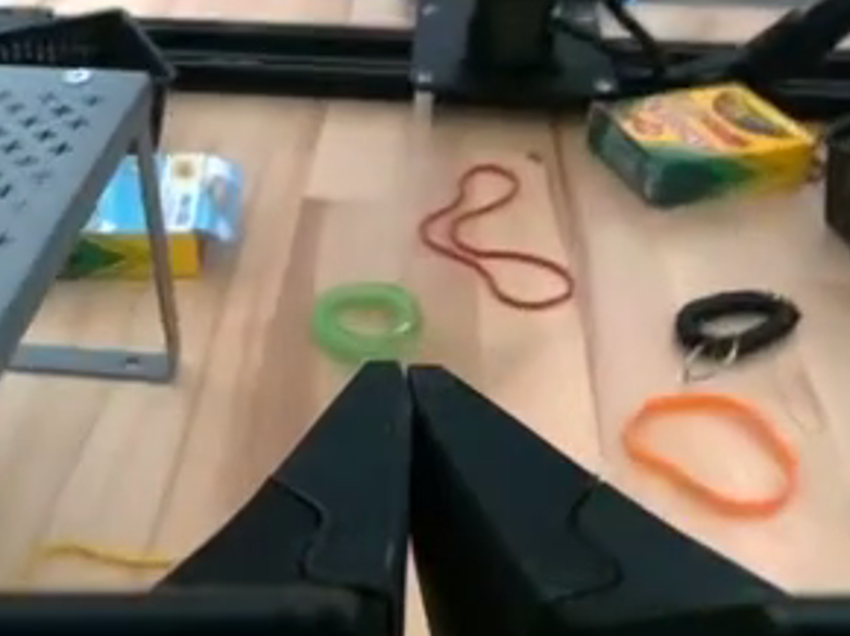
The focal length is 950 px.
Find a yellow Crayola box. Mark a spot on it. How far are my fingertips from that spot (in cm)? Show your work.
Where the fingertips would meet: pixel (409, 415), depth ≈ 11.0 cm
Yellow Crayola box: pixel (701, 142), depth ≈ 50.7 cm
Ahead = object depth − fingertip depth = 50.7 − 11.0 = 39.7 cm
Right of the fingertips ≈ 19.3 cm
Down from the fingertips ≈ -7.6 cm
Straight-line distance = √(ahead² + right² + down²) = √(39.7² + 19.3² + (-7.6)²) = 44.8 cm
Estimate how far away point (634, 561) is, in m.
0.062
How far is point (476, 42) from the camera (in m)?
0.590
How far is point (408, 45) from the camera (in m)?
0.635
